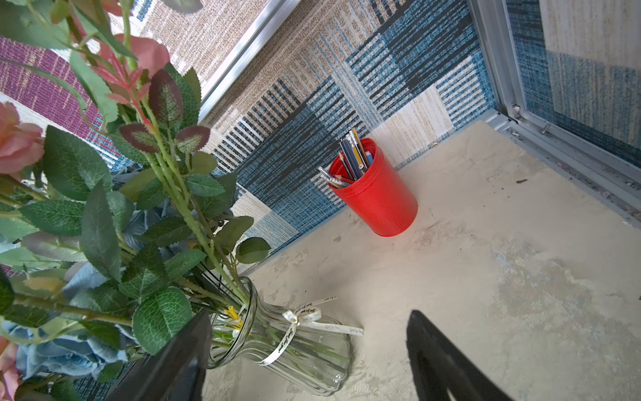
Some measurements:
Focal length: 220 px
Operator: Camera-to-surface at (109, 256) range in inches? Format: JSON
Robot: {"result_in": 6.3}
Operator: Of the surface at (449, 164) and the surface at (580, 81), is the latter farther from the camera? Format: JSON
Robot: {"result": false}
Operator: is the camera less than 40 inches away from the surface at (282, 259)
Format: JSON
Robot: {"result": true}
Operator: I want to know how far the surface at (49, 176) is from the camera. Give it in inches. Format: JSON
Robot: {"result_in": 6.3}
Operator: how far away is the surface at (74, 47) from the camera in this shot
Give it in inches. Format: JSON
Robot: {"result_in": 5.3}
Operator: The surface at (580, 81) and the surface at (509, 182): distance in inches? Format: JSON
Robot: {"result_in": 5.7}
